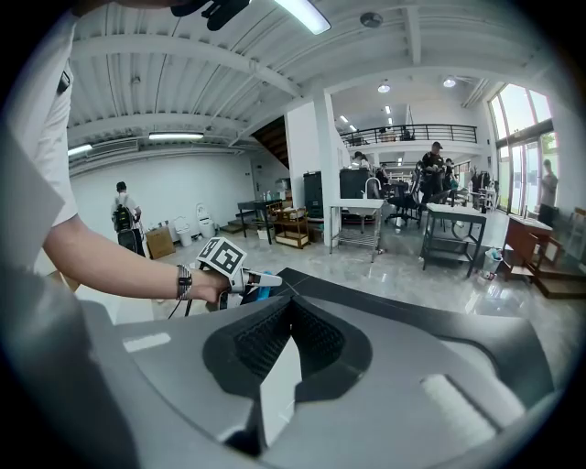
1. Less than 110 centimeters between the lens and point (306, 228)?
Nope.
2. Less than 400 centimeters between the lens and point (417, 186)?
Yep.
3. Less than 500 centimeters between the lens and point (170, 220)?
Yep.
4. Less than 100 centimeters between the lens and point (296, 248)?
Nope.
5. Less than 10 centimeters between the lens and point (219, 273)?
Nope.
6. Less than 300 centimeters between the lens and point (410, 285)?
Yep.
